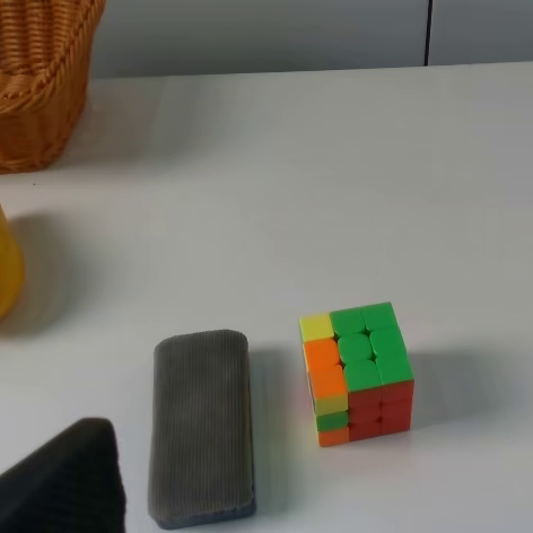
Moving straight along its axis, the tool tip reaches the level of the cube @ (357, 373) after 18.9 cm.
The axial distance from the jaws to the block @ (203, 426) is 20.4 cm.
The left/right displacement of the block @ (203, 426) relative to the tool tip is 7.9 cm left.
